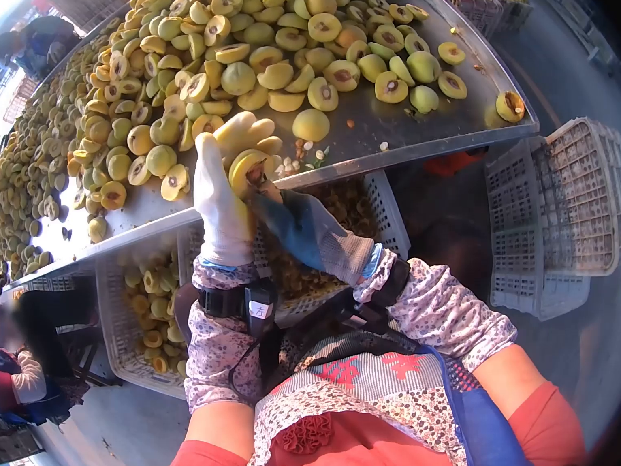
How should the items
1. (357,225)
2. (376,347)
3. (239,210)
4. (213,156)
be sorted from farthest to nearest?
(357,225)
(376,347)
(239,210)
(213,156)

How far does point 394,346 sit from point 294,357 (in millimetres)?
160

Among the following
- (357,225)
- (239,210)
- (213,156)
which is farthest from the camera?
(357,225)

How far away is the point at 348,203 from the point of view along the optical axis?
25.60 inches

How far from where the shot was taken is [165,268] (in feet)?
1.884

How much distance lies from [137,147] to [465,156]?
2.556 ft

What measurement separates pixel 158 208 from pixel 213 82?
9.89 inches

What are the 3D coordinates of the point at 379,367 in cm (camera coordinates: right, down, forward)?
(7.7, 14.3, 23.2)

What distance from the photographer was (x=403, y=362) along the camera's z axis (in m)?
0.226

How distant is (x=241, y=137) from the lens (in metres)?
0.246

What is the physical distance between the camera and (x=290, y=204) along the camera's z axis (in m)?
0.269

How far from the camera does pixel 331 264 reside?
0.261m

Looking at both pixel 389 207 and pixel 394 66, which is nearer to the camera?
pixel 394 66

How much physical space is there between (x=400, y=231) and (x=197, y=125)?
430 mm

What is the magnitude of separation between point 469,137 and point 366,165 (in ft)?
0.591

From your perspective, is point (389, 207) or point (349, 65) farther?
point (389, 207)

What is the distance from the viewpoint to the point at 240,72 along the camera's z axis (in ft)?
1.093

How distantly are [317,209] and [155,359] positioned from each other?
683 millimetres

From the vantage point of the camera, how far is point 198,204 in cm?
22.9

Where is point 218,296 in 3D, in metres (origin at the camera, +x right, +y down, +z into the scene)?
(-0.100, 0.071, 0.257)

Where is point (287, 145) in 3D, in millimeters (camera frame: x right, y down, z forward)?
(-36, -143, 391)

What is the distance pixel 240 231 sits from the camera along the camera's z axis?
253 millimetres

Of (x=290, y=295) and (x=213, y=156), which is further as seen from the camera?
(x=290, y=295)
